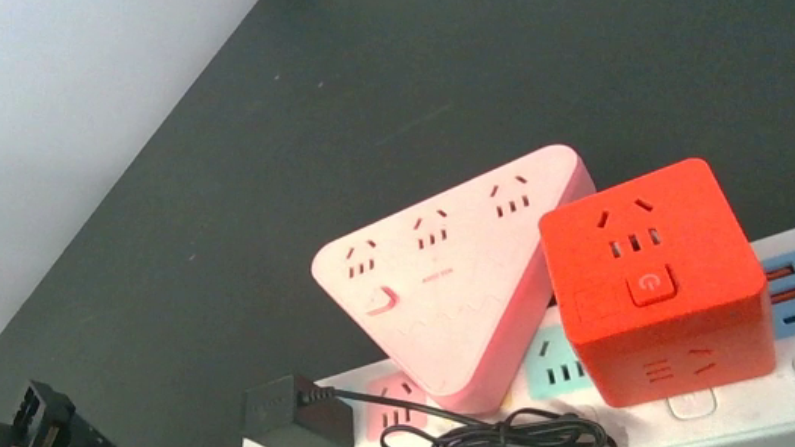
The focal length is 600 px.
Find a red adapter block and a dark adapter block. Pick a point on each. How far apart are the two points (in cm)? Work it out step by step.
Red adapter block: pixel (653, 265), depth ~ 18.5 cm
Dark adapter block: pixel (306, 432), depth ~ 27.7 cm
Offset in the image plane ~ 13.4 cm
Depth offset = 27.7 - 18.5 = 9.2 cm
Total distance = sqrt(offset in the image plane**2 + depth offset**2) = sqrt(13.4**2 + 9.2**2) = 16.3 cm
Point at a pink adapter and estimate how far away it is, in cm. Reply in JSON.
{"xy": [444, 281], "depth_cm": 27.5}
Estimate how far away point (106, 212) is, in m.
0.72
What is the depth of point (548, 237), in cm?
21.2
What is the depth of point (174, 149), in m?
0.69
